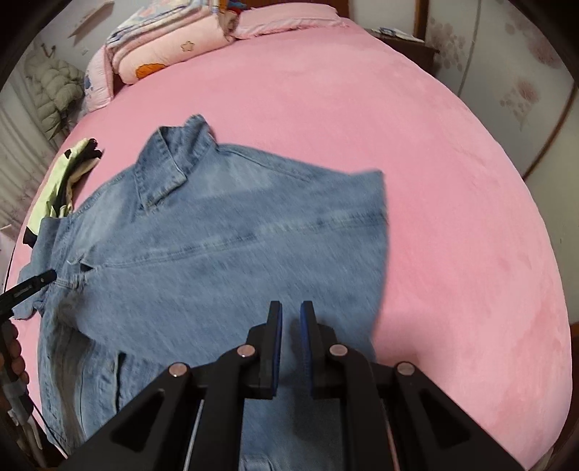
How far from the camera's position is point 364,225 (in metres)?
0.187

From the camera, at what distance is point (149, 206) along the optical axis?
25.0 cm

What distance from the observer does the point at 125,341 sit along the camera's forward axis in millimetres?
171

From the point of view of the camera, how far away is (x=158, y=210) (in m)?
0.244

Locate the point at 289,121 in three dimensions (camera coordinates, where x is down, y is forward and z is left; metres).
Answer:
(-0.193, 0.297, 0.002)

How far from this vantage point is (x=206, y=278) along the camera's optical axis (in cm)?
19.3

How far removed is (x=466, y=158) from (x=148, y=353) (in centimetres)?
46.9

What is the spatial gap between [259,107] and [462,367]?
0.453 metres

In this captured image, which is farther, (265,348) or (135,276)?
(135,276)

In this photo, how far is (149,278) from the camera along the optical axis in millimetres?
201

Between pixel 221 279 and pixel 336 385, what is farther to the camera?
pixel 221 279

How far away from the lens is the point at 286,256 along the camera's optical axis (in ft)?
0.620

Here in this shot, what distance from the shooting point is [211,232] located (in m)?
0.215

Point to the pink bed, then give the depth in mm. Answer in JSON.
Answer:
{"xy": [434, 181], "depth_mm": 218}

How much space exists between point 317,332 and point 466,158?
0.333 meters

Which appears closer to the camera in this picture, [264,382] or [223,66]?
[264,382]

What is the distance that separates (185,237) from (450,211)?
291mm

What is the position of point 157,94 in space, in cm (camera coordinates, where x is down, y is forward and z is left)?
(-49.2, 48.4, 42.3)
